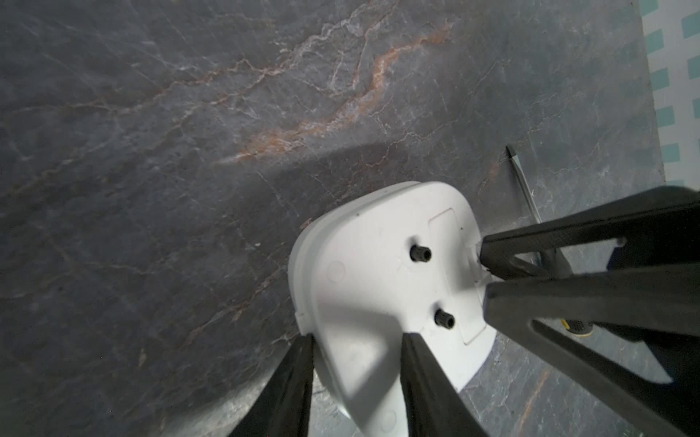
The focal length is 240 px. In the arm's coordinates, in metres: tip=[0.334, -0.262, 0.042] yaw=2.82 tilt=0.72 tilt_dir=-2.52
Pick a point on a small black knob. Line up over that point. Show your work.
Small black knob: pixel (421, 254)
Going straight down, the gripper lands at: (353, 350)
Gap right in the image ≈ 0.026 m
Gap up in the image ≈ 0.035 m
Image right, in the arm's axes = (cos(yaw), sin(yaw)) = (cos(2.82), sin(2.82)) = (-0.949, 0.316)
Image up, in the arm's axes = (-sin(yaw), cos(yaw)) = (-0.316, -0.949)
Move = gap right × image right + gap up × image up = 0.026 × (-0.949, 0.316) + 0.035 × (-0.316, -0.949) = (-0.036, -0.025) m
New position = tip + move = (0.334, -0.262) + (-0.036, -0.025) = (0.298, -0.287) m
Length of the move = √((-0.036)² + (-0.025)²) = 0.044 m
Lined up to begin with (within 0.02 m)? 0.044 ≥ 0.02, so no
